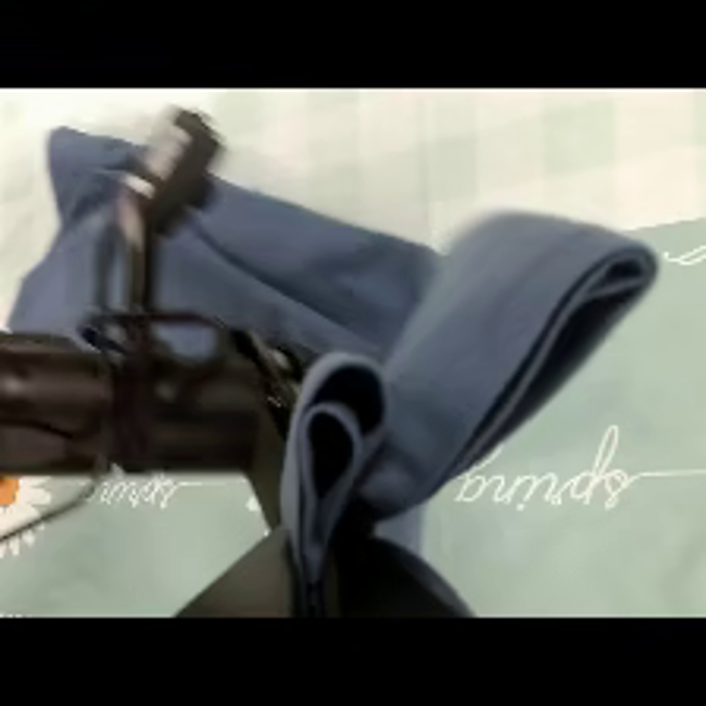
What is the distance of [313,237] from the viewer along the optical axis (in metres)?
0.482

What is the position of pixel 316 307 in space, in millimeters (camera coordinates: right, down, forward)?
(7, -56, 479)

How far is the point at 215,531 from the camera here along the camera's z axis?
524 mm

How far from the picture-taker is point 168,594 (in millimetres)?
542

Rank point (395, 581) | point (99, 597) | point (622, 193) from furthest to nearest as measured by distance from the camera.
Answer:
point (99, 597) → point (622, 193) → point (395, 581)

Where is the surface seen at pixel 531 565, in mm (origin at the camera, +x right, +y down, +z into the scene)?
(130, 101, 419)

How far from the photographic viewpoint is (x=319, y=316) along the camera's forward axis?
477 millimetres

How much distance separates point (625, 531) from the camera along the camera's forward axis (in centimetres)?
39.6

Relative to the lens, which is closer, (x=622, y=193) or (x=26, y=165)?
(x=622, y=193)

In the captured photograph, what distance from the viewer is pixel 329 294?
47.6 centimetres

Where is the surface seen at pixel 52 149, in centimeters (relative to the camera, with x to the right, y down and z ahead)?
(-21.4, -20.4, 60.9)

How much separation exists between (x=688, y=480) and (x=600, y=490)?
4.4cm

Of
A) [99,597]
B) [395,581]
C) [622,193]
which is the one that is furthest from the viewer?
[99,597]

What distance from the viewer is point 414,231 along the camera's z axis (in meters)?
0.467

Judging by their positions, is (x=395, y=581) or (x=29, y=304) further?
(x=29, y=304)

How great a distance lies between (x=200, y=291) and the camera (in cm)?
50.8

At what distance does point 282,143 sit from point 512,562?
1.067 ft

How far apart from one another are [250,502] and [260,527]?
0.019m

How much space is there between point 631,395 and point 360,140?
241 mm

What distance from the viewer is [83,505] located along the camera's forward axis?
0.588 m

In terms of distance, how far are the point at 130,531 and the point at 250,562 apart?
1.428 ft

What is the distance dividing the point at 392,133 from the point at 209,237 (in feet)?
0.469
